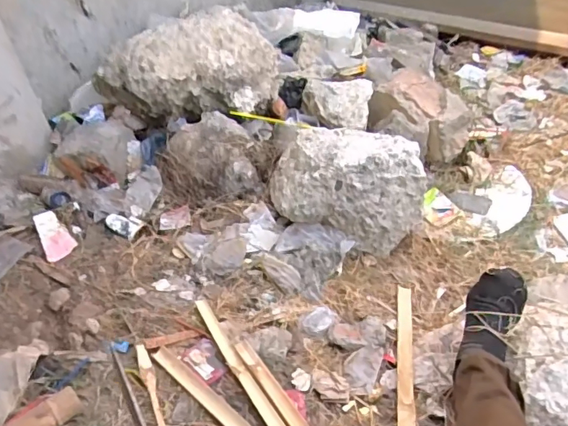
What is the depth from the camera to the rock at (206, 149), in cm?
126.2
